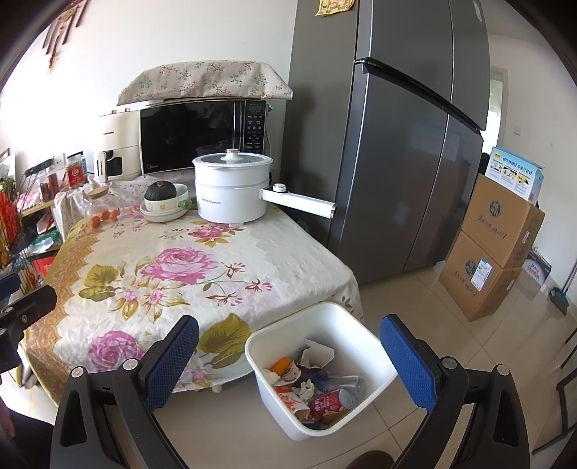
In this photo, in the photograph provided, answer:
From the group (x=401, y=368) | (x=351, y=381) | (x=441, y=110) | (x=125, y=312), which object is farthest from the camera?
(x=441, y=110)

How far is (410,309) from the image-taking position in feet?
2.65

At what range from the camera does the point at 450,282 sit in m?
0.90

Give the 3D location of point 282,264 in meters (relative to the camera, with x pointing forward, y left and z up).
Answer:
(0.483, 0.017, -0.023)

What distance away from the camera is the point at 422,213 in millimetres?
776

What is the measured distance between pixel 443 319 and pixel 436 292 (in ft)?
0.60

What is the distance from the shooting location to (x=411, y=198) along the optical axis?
2.307ft

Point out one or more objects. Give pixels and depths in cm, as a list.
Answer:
- microwave (202, 133): 63.6 cm
- white electric pot (230, 191): 54.5 cm
- red can (330, 402): 36.2 cm
- white plastic bin (325, 325): 48.0 cm
- floral cloth (173, 274): 41.6 cm
- dark squash (160, 191): 56.6 cm

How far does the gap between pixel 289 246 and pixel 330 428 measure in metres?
0.41

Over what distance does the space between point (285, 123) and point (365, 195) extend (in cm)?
62.1

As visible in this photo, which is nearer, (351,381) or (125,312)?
(125,312)

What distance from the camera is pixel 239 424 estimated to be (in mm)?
424

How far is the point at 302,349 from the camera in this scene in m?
0.50

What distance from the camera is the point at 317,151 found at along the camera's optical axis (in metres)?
0.73

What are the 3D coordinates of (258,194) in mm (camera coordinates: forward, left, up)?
(596, 87, 163)

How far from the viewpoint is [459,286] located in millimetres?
837

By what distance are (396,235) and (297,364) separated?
597 millimetres

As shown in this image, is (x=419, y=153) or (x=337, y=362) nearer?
(x=337, y=362)
